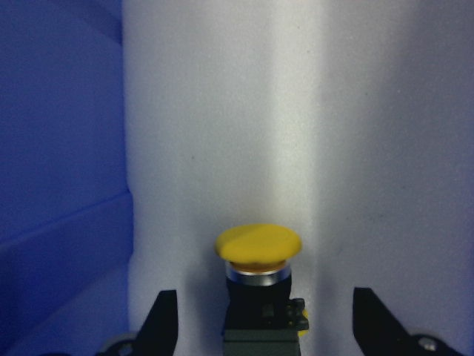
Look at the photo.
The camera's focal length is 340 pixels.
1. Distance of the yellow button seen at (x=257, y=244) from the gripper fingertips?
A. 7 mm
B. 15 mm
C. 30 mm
C
